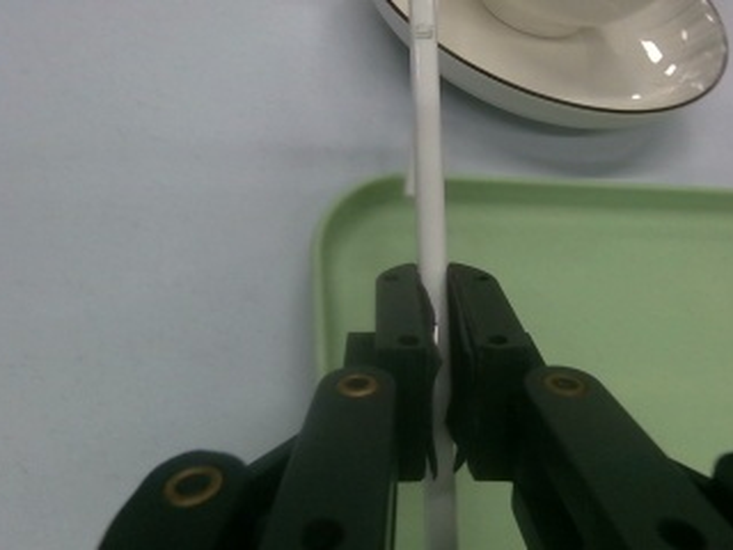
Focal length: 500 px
### I'm checking: the white chopstick @ (427, 173) further than 30 centimetres from the camera? Reply YES or NO.
NO

### which is nearer, the spot at (456, 88) or the spot at (285, 145)
spot at (285, 145)

### I need the depth offset of the saucer @ (633, 85) relative to the spot at (152, 143), please. Use centimetres. Just the number.
5.9

### Let me know the depth of the spot at (656, 360). Use centimetres. Just the number.
16.1

### Work out how far the spot at (482, 525) is from the camera's viewpoint. Use centimetres. Just the number.
12.7

